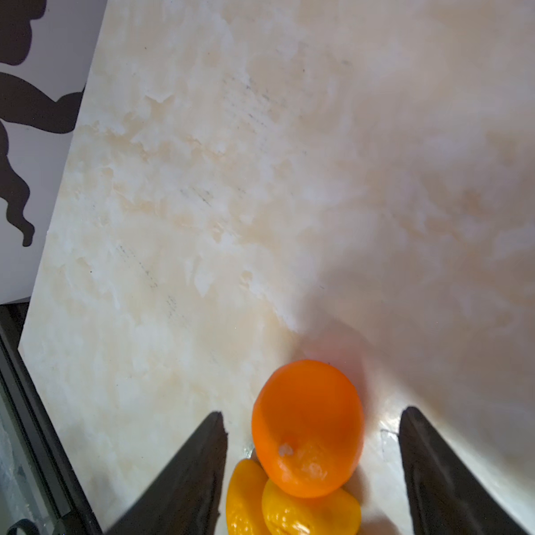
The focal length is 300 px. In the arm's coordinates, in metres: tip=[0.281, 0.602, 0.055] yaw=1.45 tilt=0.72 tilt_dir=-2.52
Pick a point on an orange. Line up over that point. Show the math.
Orange: at (307, 409)
Going straight down, the gripper lands at: (316, 419)
Offset right in the picture ≈ -0.004 m
Offset up in the picture ≈ 0.002 m
Picture right, in the arm's axes = (cos(yaw), sin(yaw)) = (cos(1.45), sin(1.45)) = (0.121, 0.993)
Picture up, in the arm's axes = (-sin(yaw), cos(yaw)) = (-0.993, 0.121)
Move = offset right · picture right + offset up · picture up = -0.004 · (0.121, 0.993) + 0.002 · (-0.993, 0.121) = (-0.002, -0.004) m
Goal = tip + move = (0.281, 0.602) + (-0.002, -0.004) = (0.279, 0.598) m
Distance to move = √((-0.002)² + (-0.004)²) = 0.004 m
Lined up already (within 0.02 m)? 0.004 < 0.02, so yes
